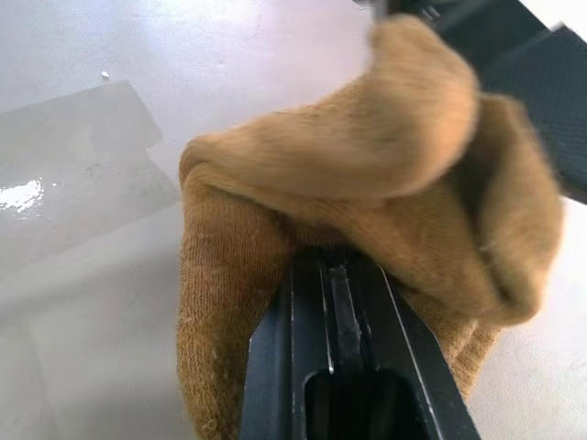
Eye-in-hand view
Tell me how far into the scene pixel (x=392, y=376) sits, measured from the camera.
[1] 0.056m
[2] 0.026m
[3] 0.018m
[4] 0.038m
1
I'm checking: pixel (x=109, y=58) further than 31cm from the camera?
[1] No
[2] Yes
1
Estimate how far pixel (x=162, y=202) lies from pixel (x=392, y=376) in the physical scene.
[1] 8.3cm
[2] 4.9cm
1
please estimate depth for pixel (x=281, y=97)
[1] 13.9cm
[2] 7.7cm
1
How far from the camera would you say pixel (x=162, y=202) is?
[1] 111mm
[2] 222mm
1
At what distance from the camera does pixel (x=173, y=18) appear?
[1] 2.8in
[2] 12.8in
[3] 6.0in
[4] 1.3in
3
